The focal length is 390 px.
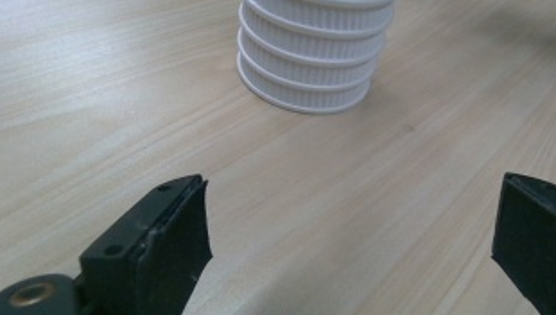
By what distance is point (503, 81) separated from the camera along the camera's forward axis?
0.848ft

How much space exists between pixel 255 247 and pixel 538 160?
168 mm

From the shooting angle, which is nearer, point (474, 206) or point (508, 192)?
point (508, 192)

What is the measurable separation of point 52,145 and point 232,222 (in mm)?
86

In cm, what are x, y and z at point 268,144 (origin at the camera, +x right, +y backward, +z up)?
(-0.4, -19.1, 0.6)

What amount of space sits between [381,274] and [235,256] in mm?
57

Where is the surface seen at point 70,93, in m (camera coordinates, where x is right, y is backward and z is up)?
(-0.099, -0.199, 0.031)

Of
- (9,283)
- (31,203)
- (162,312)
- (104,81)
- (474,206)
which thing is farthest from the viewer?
(104,81)

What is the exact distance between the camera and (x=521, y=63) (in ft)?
0.920

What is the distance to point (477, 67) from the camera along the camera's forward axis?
10.53 inches

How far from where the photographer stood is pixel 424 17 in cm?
31.0

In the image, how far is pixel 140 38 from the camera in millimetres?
238

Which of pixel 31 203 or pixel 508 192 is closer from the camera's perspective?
pixel 508 192

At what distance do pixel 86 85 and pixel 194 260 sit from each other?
0.497 ft

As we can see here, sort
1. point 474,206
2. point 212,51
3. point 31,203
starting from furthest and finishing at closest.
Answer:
point 212,51, point 474,206, point 31,203

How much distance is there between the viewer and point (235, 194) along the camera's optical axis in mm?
168

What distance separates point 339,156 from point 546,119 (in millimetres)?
150

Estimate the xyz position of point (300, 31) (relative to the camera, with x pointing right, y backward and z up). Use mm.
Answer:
(10, -175, 56)

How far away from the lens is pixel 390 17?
0.620ft

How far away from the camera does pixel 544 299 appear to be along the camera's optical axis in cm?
7.4

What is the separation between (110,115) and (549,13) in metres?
0.396

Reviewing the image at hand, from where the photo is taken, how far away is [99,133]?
0.183 meters

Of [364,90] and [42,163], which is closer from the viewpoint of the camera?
[42,163]
